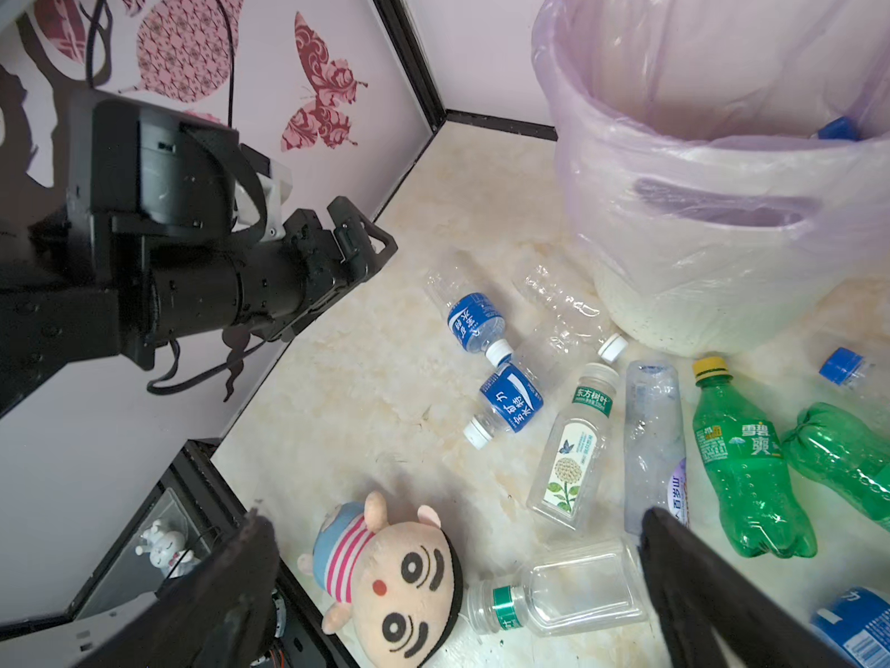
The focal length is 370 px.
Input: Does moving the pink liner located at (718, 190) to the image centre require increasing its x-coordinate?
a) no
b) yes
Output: a)
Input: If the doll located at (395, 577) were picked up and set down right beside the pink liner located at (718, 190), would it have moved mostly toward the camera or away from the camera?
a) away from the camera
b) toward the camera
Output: b)
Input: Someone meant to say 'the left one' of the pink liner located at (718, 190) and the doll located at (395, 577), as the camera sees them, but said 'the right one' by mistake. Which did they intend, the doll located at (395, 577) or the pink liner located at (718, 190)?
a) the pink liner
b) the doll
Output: b)
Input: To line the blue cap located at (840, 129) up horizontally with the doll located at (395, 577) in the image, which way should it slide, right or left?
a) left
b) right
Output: a)
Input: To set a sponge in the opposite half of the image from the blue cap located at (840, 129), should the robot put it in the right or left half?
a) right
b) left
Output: b)
